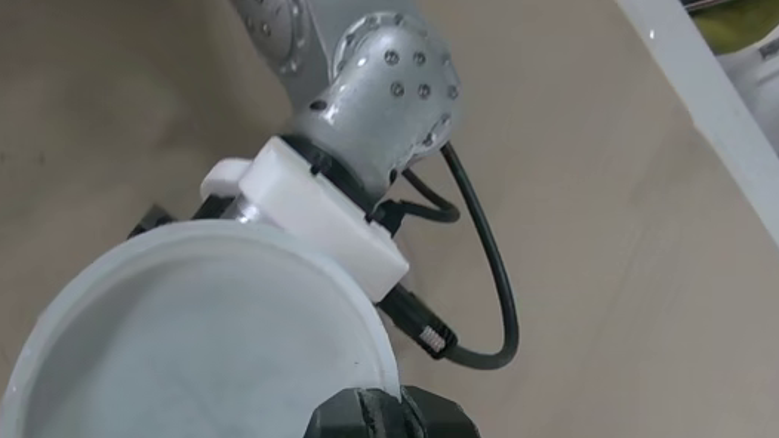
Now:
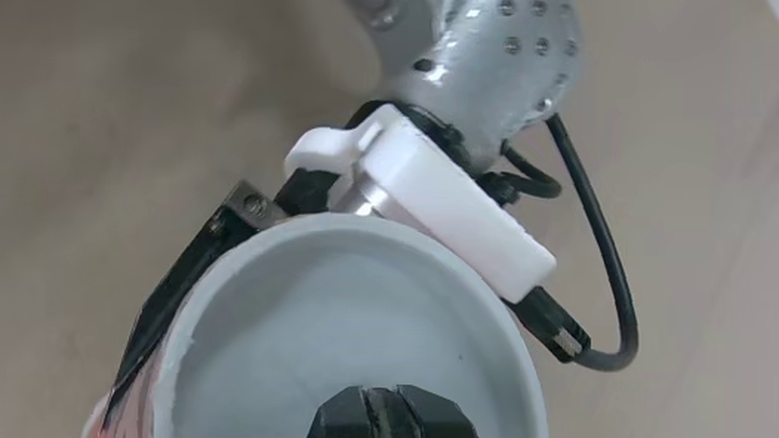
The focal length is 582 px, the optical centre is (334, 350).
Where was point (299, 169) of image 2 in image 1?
[212, 195]
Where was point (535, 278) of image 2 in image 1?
[394, 280]
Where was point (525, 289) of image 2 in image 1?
[386, 290]
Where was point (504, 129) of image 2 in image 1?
[392, 161]
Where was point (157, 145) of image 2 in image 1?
[89, 176]
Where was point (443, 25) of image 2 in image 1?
[336, 72]
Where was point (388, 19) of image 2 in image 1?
[293, 67]
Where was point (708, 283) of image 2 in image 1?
[604, 300]
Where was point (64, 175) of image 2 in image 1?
[0, 203]
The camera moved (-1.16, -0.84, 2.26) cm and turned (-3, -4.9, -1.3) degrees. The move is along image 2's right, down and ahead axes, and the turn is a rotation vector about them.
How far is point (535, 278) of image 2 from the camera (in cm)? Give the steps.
Match in image 1: (394, 280)
Lens distortion: small
Corrected for the turn = (394, 280) rotated by (3, 4.9, 1.3) degrees = (448, 250)
Disparity in x = 448 - 535 = -87 px
Pixels from centre = 448 - 334 = 114 px
Depth = (focal length * move right - pixels from centre * move ahead) / disparity = (582 * (-1.16) - 114 * 2.26) / (-87) = (-675.12 - 257.64) / (-87) = -932.76 / (-87) = 10.7 cm
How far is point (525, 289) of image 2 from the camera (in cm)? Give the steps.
Match in image 1: (386, 290)
Lens distortion: small
Corrected for the turn = (386, 290) rotated by (3, 4.9, 1.3) degrees = (439, 260)
Disparity in x = 439 - 525 = -86 px
Pixels from centre = 439 - 334 = 105 px
Depth = (focal length * move right - pixels from centre * move ahead) / disparity = (582 * (-1.16) - 105 * 2.26) / (-86) = (-675.12 - 237.3) / (-86) = -912.42 / (-86) = 10.6 cm
